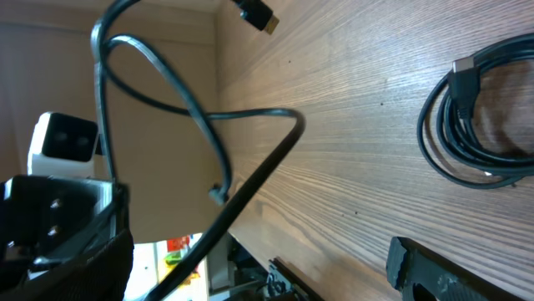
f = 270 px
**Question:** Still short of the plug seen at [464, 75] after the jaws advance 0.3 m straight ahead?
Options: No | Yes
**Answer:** No

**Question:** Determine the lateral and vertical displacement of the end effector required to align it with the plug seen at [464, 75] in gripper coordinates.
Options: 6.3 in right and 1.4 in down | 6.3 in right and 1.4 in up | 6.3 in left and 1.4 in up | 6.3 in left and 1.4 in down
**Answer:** 6.3 in right and 1.4 in up

